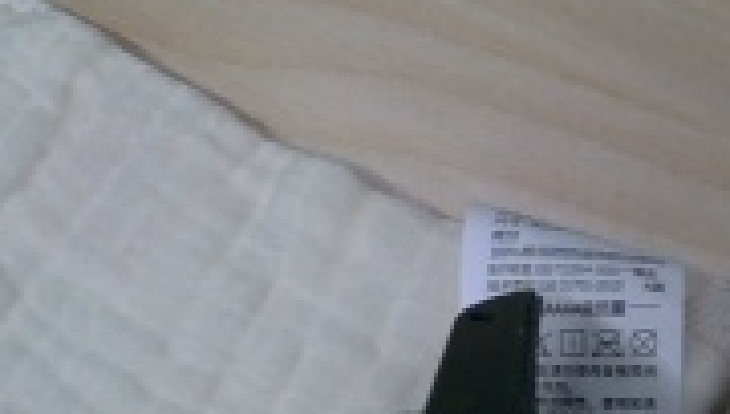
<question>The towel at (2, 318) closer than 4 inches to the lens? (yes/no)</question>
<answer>No</answer>
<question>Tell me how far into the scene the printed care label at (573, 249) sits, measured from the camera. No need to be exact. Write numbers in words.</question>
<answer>Five inches</answer>
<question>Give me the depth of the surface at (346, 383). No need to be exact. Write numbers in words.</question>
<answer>Five inches</answer>
